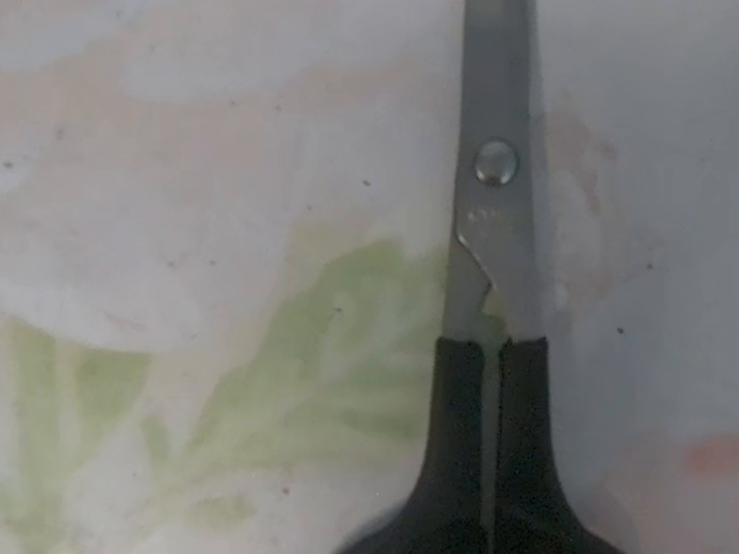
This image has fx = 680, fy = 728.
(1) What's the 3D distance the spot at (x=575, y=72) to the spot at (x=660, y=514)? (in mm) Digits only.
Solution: 68
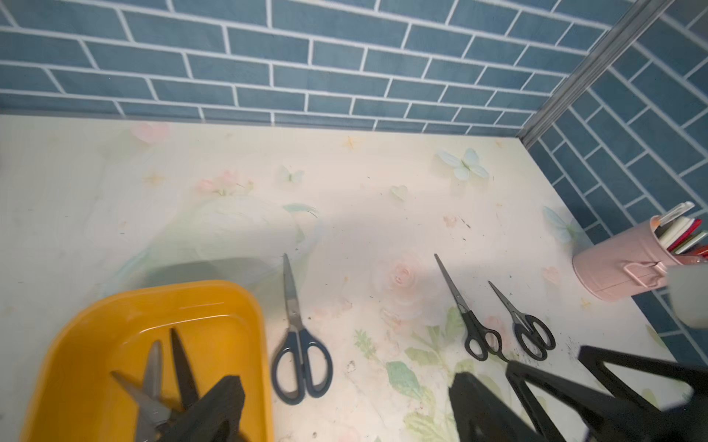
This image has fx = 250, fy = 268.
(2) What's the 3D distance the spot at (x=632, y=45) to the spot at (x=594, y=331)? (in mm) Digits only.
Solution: 480
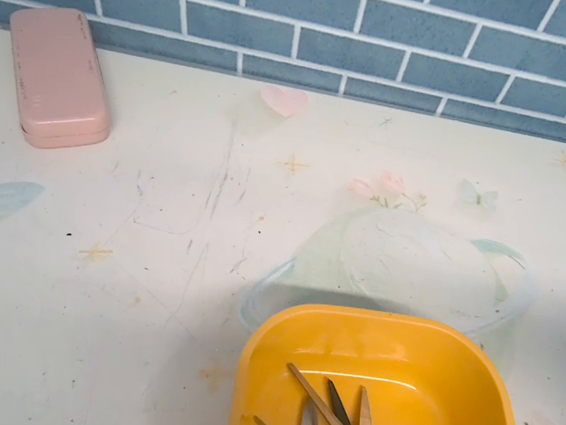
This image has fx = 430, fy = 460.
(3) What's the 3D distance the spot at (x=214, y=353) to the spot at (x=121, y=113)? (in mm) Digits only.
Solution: 256
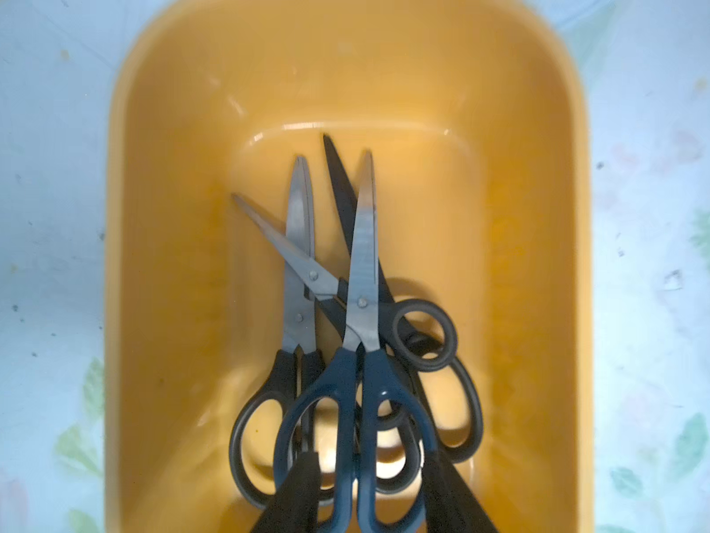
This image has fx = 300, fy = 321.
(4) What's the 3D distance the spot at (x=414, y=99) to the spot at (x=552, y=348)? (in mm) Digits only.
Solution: 119
